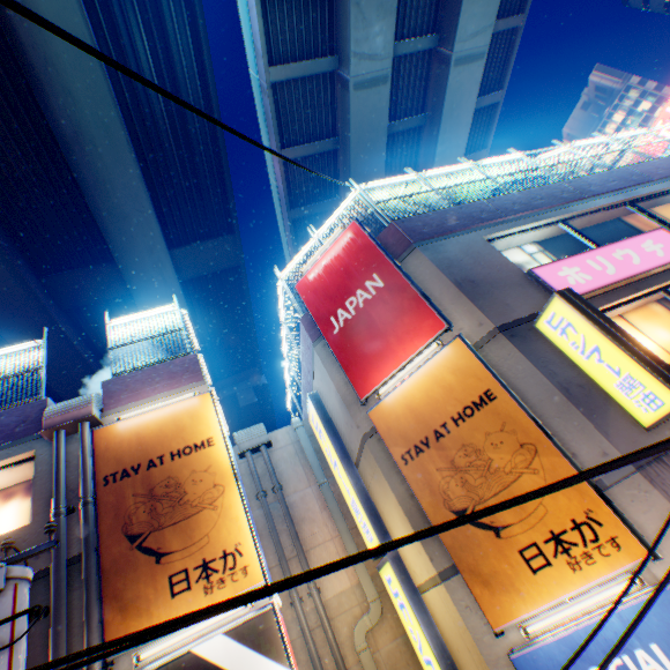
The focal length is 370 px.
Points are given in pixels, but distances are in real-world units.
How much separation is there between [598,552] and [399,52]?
20925mm

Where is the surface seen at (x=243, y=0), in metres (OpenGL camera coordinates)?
(-3.86, 13.97, -15.58)

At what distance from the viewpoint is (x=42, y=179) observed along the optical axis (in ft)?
54.2

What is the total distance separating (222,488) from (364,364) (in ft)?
13.5

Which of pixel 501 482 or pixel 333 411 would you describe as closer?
pixel 501 482

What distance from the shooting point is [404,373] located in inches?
324

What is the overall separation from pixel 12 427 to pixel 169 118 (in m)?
15.2

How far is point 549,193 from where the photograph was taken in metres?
11.2

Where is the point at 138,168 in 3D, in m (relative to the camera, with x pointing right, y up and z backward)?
(-8.87, 7.49, -16.48)

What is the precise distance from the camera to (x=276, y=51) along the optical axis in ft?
53.6

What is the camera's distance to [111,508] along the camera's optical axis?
7.08m

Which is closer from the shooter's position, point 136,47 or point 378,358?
point 378,358

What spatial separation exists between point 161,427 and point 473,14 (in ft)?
70.1

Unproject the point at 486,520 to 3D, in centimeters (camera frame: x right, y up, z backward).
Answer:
(263, -323, -645)

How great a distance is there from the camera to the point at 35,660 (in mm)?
5717

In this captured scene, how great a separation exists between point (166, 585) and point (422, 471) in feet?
16.7

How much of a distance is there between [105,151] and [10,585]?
16.9m

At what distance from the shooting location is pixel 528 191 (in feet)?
36.8

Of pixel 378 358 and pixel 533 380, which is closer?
pixel 533 380

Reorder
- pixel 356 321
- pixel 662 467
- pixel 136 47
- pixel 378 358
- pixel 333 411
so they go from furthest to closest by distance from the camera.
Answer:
pixel 136 47 → pixel 333 411 → pixel 356 321 → pixel 378 358 → pixel 662 467

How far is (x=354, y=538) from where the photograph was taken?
10380 mm

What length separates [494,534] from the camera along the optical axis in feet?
20.8

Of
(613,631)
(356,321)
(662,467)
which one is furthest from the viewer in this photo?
(356,321)
